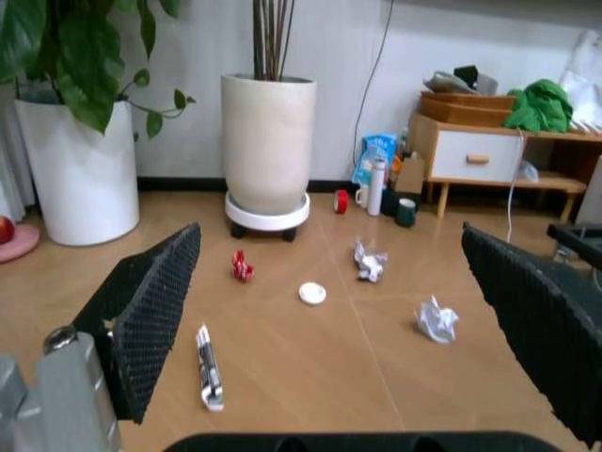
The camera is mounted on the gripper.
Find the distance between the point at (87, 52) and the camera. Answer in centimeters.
About 96 cm from the camera.
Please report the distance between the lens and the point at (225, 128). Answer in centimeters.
124 cm.
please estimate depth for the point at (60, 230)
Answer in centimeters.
The point at (60, 230) sits about 116 cm away.
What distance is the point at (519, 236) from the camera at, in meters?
The point at (519, 236) sits about 1.55 m away.
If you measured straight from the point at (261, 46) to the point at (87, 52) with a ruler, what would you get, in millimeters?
612 mm or so.
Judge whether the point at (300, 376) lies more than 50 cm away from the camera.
Yes
